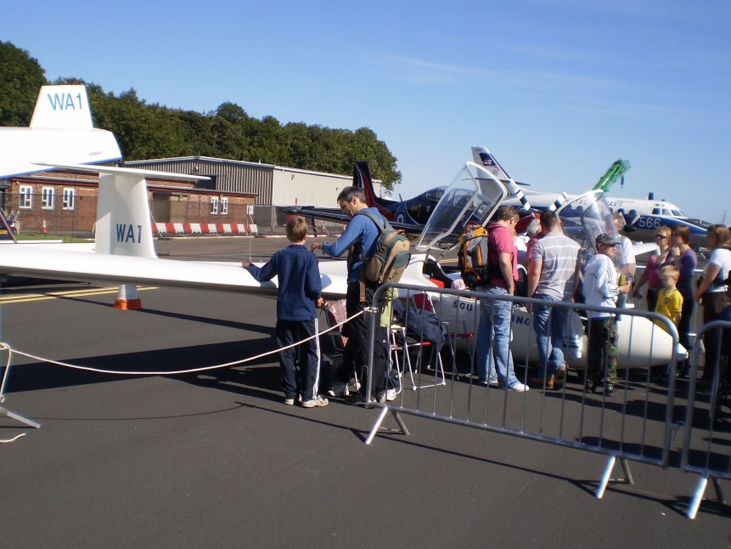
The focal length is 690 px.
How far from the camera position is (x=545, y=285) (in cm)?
739

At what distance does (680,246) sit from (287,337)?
534cm

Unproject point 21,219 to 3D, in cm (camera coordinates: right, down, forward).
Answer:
(-1340, -213, 2661)

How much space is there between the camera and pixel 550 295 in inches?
289

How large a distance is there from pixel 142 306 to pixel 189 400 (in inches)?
244

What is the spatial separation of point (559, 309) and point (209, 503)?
455 centimetres

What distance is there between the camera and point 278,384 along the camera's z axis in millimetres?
7179

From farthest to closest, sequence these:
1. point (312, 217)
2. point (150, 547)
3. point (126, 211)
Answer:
point (312, 217)
point (126, 211)
point (150, 547)

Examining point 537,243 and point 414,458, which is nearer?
point 414,458

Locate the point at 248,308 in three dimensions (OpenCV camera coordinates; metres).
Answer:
(-2.19, 0.63, 12.85)

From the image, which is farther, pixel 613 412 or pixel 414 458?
pixel 613 412

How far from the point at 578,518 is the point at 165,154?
70.5 metres

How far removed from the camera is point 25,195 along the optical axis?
26.4 meters

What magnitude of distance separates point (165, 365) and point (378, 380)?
286 cm

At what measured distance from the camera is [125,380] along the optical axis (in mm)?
6967

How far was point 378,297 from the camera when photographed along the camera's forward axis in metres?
5.67

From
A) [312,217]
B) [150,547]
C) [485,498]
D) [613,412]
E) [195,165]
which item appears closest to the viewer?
[150,547]

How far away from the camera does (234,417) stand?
5.90 meters

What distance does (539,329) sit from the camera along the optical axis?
704cm

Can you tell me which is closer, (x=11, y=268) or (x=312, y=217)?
(x=11, y=268)

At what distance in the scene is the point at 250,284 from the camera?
21.6 feet

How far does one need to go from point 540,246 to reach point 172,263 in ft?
12.2

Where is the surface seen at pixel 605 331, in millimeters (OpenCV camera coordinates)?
(2129, 509, 6212)
